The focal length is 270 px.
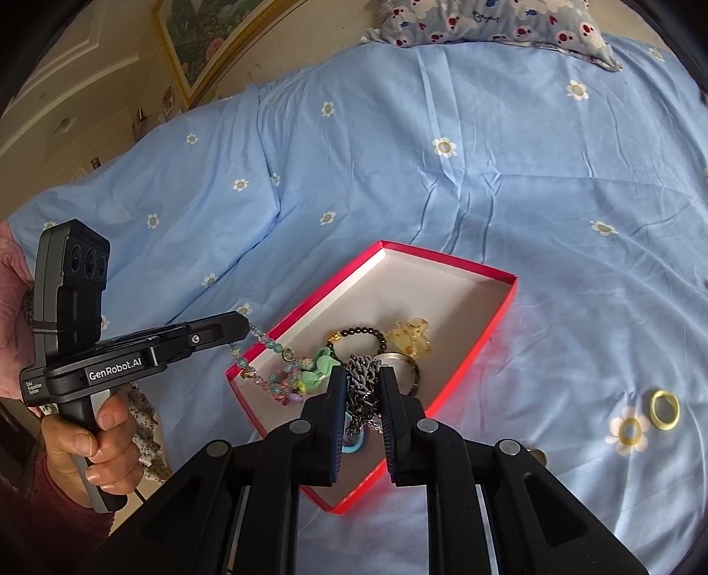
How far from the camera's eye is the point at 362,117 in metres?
0.52

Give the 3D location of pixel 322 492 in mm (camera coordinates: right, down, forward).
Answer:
(-30, 156, 183)

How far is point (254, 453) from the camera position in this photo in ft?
0.23

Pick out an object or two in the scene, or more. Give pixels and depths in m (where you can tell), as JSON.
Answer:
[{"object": "pastel bead necklace", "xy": [270, 354]}, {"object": "yellow ring", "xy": [664, 408]}, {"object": "dark bead bracelet", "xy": [354, 332]}, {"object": "red box", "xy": [451, 335], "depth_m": 0.265}, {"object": "yellow clip", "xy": [409, 335], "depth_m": 0.257}, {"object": "silver chain", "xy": [363, 389]}]

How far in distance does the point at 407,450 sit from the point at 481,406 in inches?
6.18

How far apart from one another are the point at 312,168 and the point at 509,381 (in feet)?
2.28

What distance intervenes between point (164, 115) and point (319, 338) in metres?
2.44

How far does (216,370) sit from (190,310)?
0.28 metres

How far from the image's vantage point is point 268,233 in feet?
2.52

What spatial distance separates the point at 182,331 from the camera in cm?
14.0

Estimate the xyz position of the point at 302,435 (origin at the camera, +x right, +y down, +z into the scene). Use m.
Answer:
(-0.017, 0.040, 0.074)

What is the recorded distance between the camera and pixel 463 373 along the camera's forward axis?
0.724 ft

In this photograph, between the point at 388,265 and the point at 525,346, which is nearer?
the point at 525,346

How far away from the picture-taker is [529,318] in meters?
0.25

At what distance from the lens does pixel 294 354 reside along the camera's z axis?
0.32 meters

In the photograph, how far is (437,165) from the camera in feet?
1.53

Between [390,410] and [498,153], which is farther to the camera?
[498,153]

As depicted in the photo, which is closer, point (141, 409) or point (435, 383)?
point (435, 383)
